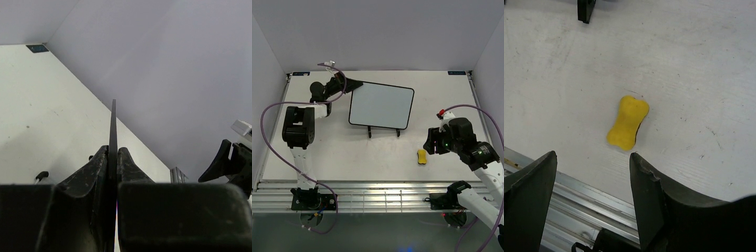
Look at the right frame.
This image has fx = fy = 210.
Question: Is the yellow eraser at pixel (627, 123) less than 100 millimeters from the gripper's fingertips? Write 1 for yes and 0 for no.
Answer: 0

